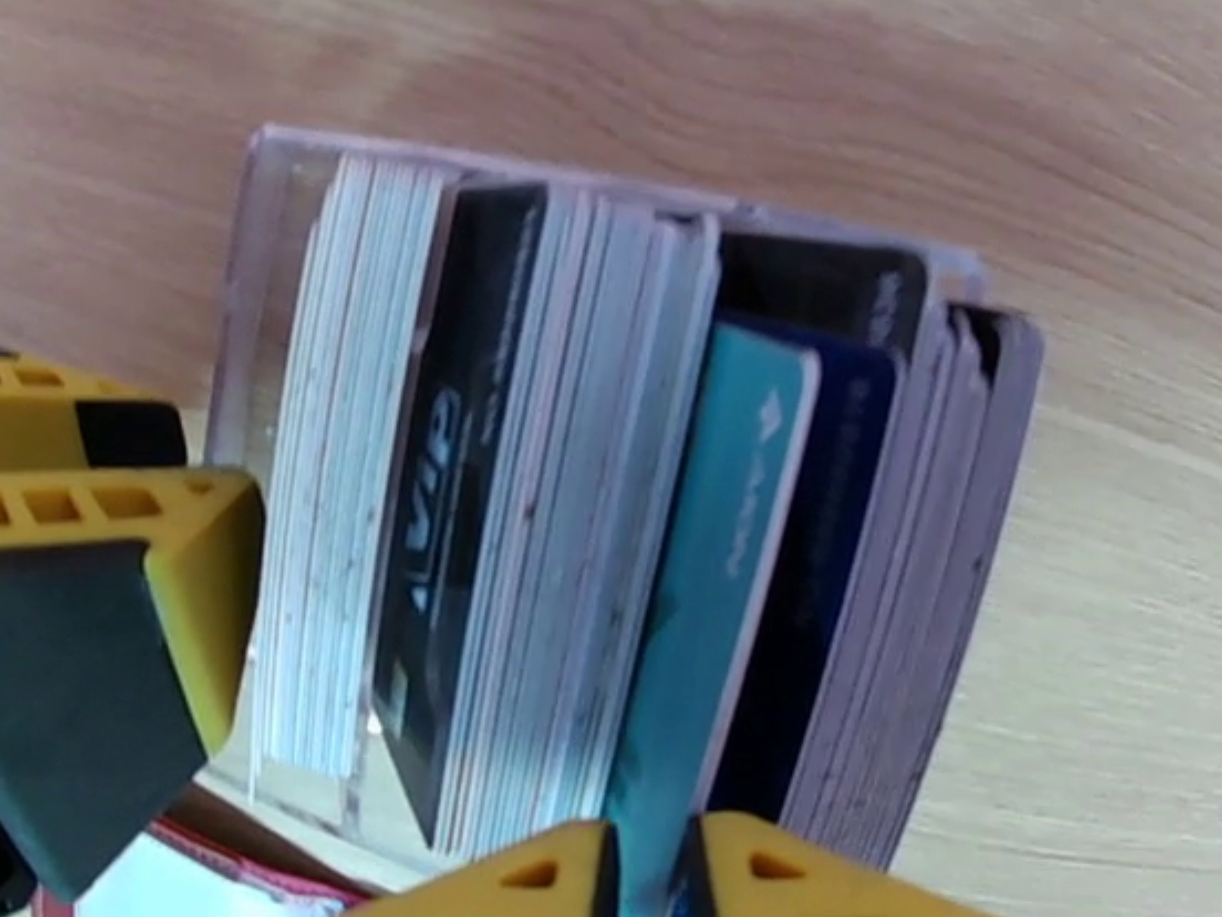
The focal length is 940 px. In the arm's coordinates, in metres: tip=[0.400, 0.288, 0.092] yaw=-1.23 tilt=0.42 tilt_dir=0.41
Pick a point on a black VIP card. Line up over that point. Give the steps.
Black VIP card: pixel (448, 455)
Where the gripper would land: (661, 820)
Error right in the picture ≈ -0.025 m
Error up in the picture ≈ 0.041 m
Picture right, in the arm's axes = (cos(yaw), sin(yaw)) = (cos(-1.23), sin(-1.23)) = (0.334, -0.942)
Picture up, in the arm's axes = (-sin(yaw), cos(yaw)) = (0.942, 0.334)
Move = error right × picture right + error up × picture up = -0.025 × (0.334, -0.942) + 0.041 × (0.942, 0.334) = (0.030, 0.037) m
New position = tip + move = (0.400, 0.288) + (0.030, 0.037) = (0.430, 0.325) m
Length of the move = √(0.030² + 0.037²) = 0.048 m
Already lined up (within 0.02 m)? 0.048 ≥ 0.02, so no
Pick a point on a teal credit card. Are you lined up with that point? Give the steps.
Teal credit card: pixel (762, 384)
Where the gripper would land: (661, 820)
Error right in the picture ≈ 0.011 m
Error up in the picture ≈ 0.049 m
Picture right, in the arm's axes = (cos(yaw), sin(yaw)) = (cos(-1.23), sin(-1.23)) = (0.334, -0.942)
Picture up, in the arm's axes = (-sin(yaw), cos(yaw)) = (0.942, 0.334)
Move = error right × picture right + error up × picture up = 0.011 × (0.334, -0.942) + 0.049 × (0.942, 0.334) = (0.050, 0.006) m
New position = tip + move = (0.400, 0.288) + (0.050, 0.006) = (0.450, 0.294) m
Length of the move = √(0.050² + 0.006²) = 0.050 m
Lined up (within 0.02 m)? 0.050 ≥ 0.02, so no
